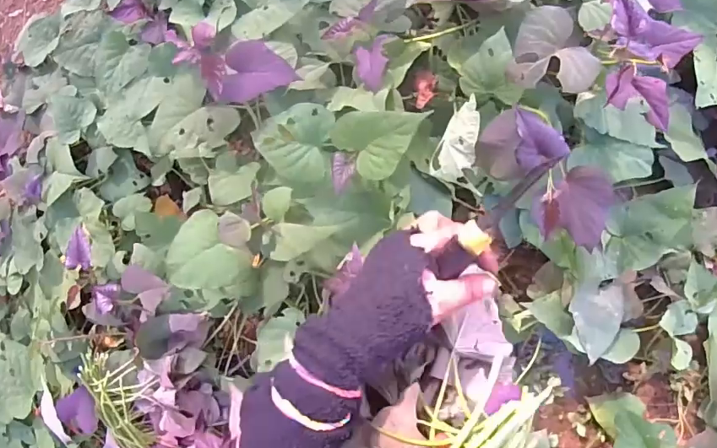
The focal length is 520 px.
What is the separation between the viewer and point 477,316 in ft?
1.355

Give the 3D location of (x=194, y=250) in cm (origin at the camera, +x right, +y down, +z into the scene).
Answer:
(-21.1, 2.5, 64.3)

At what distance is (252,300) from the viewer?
83.5 cm

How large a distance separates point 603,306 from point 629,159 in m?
0.232

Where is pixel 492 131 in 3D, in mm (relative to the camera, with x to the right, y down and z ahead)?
(148, -109, 578)

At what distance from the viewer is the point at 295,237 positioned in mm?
605

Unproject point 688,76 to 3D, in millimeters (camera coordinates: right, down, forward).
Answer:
(533, -284, 738)

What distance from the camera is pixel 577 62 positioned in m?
0.534

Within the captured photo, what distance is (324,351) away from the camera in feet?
1.074

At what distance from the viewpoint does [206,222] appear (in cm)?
64.6

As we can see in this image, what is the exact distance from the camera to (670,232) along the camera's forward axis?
653 mm

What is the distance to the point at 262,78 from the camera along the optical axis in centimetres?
59.9

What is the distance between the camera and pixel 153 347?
31.92 inches

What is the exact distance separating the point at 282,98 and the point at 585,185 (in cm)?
40.0
